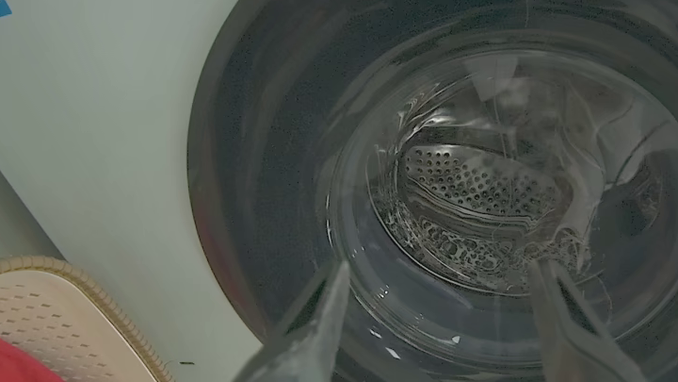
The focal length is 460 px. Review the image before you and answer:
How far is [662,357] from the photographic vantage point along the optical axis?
13.83 inches

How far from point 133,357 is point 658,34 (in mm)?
510

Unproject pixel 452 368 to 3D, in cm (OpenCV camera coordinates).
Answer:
(11.2, 17.7, 43.5)

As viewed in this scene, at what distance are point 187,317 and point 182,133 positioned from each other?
215 mm

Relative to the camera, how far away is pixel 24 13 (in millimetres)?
422

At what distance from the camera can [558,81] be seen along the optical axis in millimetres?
326

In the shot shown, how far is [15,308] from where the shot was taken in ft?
1.437

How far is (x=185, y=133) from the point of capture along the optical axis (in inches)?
16.71

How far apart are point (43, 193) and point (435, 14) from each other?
408 mm

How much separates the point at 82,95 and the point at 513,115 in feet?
1.172

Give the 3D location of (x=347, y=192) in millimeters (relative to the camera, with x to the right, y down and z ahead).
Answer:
(9, 2, 405)

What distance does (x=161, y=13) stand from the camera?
1.267 ft

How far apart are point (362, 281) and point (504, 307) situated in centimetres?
15.4

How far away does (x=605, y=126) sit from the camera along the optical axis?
33.4cm

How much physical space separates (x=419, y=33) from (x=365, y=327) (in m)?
0.265

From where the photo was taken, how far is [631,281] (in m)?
0.372

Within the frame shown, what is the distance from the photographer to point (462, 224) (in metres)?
0.430

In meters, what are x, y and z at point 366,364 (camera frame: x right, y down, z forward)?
(0.026, 0.171, 0.445)
